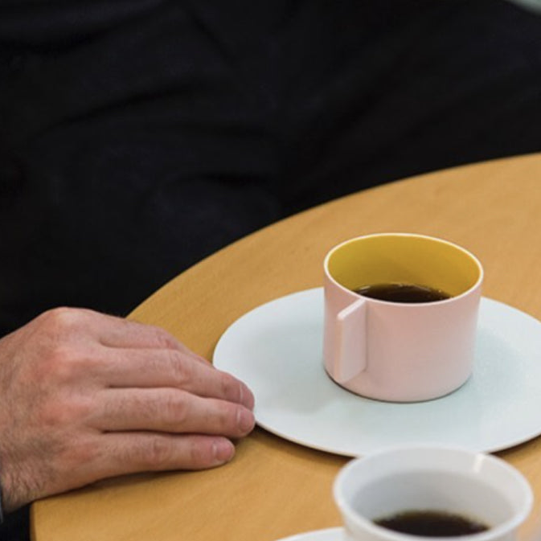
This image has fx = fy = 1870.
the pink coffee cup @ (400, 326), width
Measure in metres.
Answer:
Around 0.08 metres across.
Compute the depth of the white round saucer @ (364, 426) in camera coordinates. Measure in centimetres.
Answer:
Depth: 94 centimetres.
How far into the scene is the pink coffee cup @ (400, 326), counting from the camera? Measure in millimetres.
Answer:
That's 941 millimetres.
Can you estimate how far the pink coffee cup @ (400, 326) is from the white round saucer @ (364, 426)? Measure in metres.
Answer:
They're about 0.05 metres apart.
